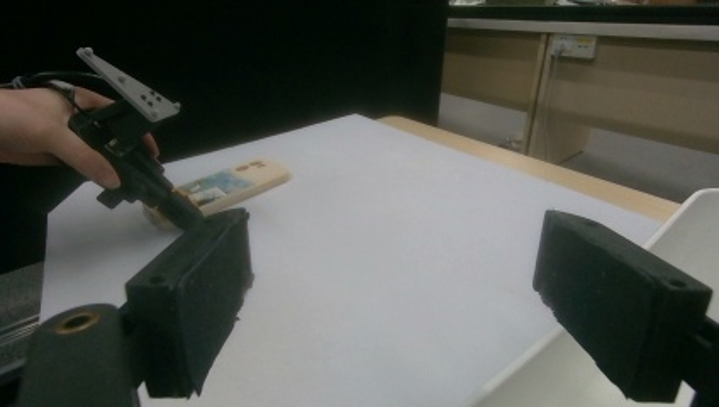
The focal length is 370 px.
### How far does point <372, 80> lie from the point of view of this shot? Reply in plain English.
Roughly 61 in.

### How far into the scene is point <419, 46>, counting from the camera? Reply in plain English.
Roughly 58 in from the viewpoint.

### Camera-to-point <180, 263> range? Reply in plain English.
It's about 3 in away.

